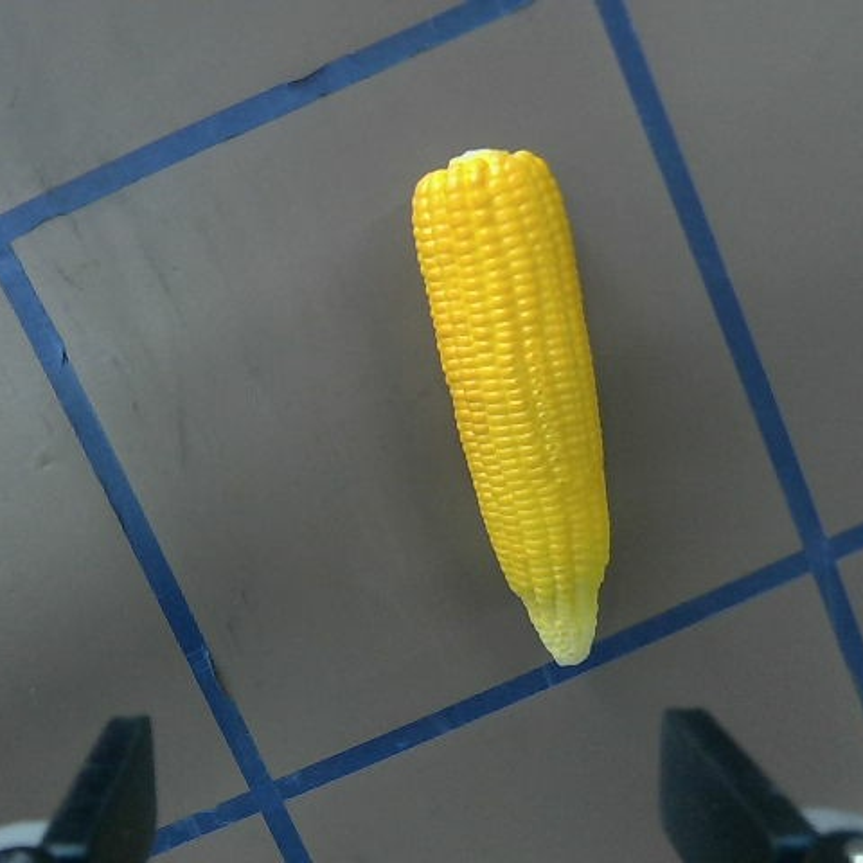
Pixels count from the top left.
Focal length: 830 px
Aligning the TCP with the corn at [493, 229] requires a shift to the right.
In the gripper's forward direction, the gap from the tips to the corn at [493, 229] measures 115 mm.
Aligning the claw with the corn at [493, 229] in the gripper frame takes 38 mm right and 111 mm up.
